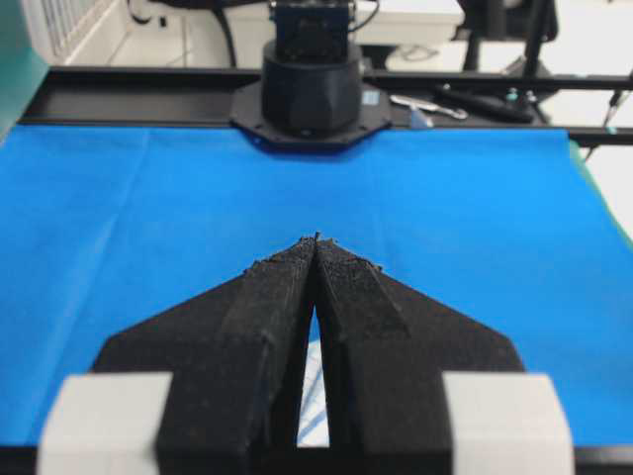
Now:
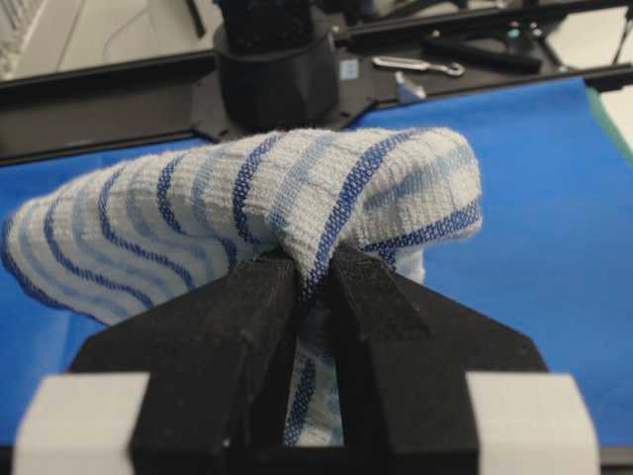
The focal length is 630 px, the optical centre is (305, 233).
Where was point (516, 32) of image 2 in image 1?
[515, 95]
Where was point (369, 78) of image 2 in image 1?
[387, 106]
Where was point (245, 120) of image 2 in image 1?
[277, 121]
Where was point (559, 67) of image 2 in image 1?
[548, 124]
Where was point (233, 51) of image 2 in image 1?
[280, 59]
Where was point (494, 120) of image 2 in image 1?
[488, 152]
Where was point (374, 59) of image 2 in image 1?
[392, 97]
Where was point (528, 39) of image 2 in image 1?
[524, 103]
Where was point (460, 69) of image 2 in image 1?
[463, 114]
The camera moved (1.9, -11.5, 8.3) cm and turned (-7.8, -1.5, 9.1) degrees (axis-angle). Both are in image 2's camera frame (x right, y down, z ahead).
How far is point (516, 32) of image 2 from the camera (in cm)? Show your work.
In image 1: (515, 95)
Lens distortion: small
Corrected for the turn = (515, 95) rotated by (7.8, 1.5, -9.1) degrees = (510, -35)
Parallax in y = -35 - 32 = -67 px
Pixels from centre = -35 - 233 = -268 px
Depth = (focal length × move down - pixels from centre × move ahead) / parallax = (630 × (-11.5) - (-268) × 8.3) / (-67) = (-7245 - (-2224.4)) / (-67) = -5020.6 / (-67) = 74.9 cm
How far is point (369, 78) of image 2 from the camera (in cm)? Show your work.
In image 1: (387, 106)
Lens distortion: small
Corrected for the turn = (387, 106) rotated by (7.8, 1.5, -9.1) degrees = (378, 0)
Parallax in y = 0 - 78 = -78 px
Pixels from centre = 0 - 233 = -233 px
Depth = (focal length × move down - pixels from centre × move ahead) / parallax = (630 × (-11.5) - (-233) × 8.3) / (-78) = (-7245 - (-1933.9)) / (-78) = -5311.1 / (-78) = 68.1 cm
